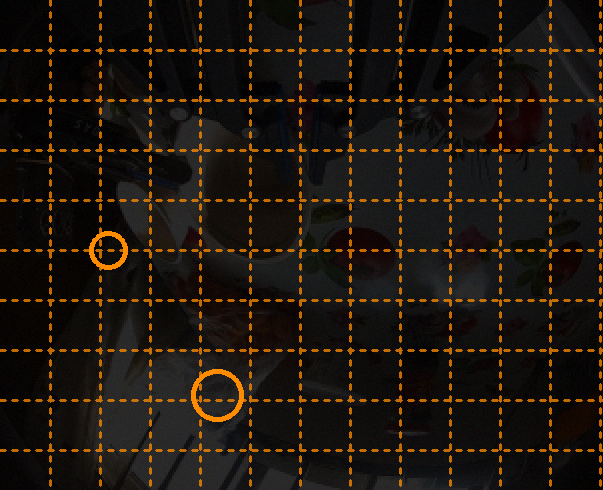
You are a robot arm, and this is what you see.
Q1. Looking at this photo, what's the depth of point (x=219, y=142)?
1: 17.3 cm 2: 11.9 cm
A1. 1

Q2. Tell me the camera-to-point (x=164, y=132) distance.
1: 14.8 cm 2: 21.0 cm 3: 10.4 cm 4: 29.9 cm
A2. 2

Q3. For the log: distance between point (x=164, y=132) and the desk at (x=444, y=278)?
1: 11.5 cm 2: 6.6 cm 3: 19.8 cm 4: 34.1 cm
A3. 4

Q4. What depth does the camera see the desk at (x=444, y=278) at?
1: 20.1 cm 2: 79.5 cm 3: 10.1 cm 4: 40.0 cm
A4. 1

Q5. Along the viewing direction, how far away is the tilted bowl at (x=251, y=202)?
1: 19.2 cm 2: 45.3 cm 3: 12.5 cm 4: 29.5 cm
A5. 1

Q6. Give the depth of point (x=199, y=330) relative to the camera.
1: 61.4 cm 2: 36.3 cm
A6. 2

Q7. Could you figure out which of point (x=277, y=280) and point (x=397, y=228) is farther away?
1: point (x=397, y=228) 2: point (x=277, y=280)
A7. 2

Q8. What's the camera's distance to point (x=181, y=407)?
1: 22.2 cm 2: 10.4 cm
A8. 1

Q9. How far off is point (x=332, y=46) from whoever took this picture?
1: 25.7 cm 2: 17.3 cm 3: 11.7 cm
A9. 3

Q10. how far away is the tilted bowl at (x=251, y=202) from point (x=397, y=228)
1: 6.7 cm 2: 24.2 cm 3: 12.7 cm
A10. 3

